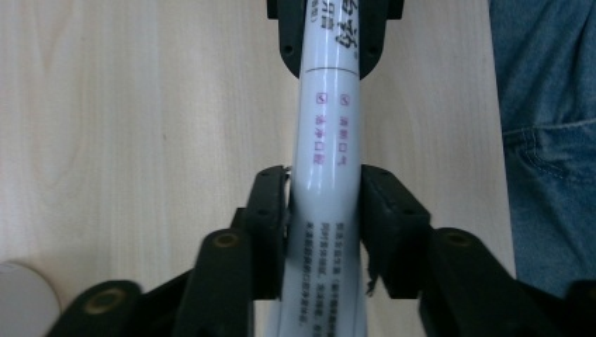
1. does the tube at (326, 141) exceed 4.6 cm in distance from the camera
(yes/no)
Yes.
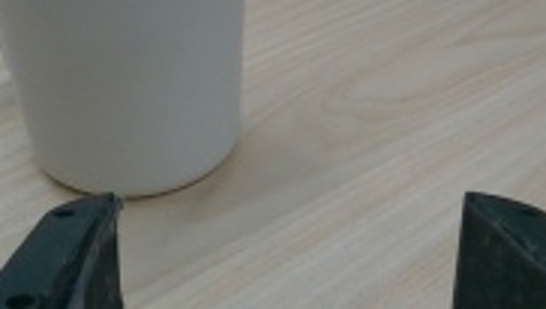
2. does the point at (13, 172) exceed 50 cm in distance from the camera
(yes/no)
No.
